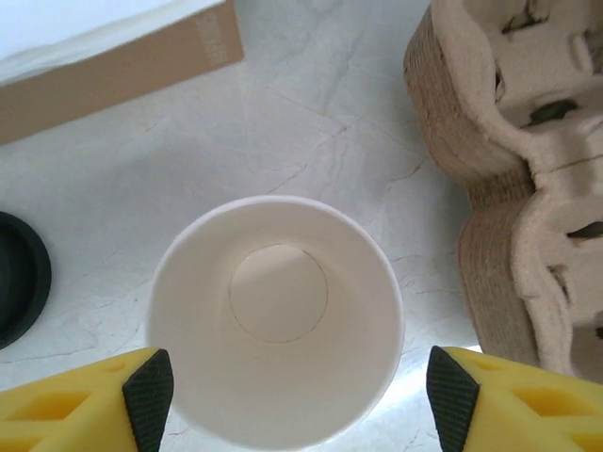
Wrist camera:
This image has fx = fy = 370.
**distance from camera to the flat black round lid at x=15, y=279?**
Relative to the camera, the flat black round lid at x=15, y=279 sits at a depth of 8.6in.

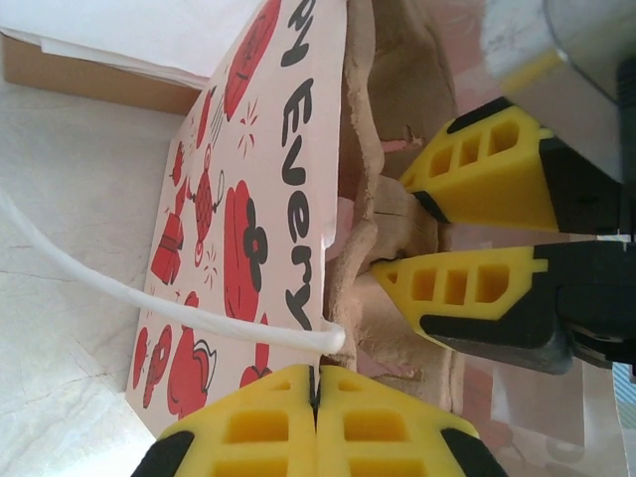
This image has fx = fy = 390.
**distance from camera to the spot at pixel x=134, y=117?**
Relative to the camera, the spot at pixel x=134, y=117 sits at a depth of 12.4in.

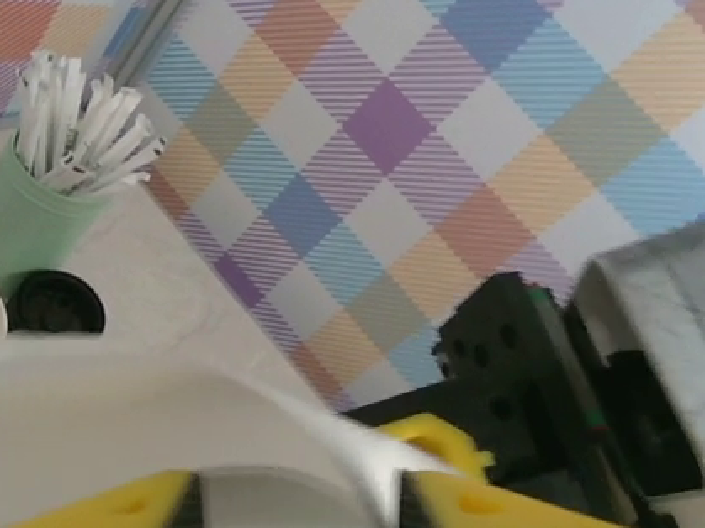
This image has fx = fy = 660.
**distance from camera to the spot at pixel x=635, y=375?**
Relative to the camera, the spot at pixel x=635, y=375 sits at a depth of 5.0in.

